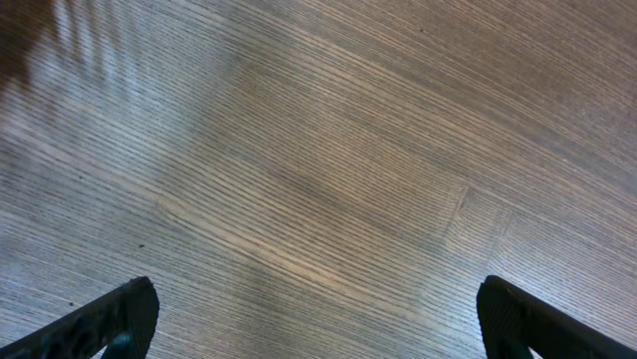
Does the gap between the lens and the spot at pixel (526, 18) exceed 500 millimeters? No.
Distance of the spot at pixel (18, 67) from the lens? 169 millimeters.
Depth estimate for the spot at pixel (328, 67), please. 196 millimeters.
Tell me how far into the scene the spot at pixel (49, 173) sits, measured from the camera. 169 millimeters.
Please tell me the depth of the spot at pixel (284, 124) as seen from the camera. 191 millimeters.
Where along the depth axis is the spot at pixel (468, 209), counting from the camera? 208 millimeters.
How far away does the spot at pixel (336, 170) sit from the point where this was shot? 195 millimeters.
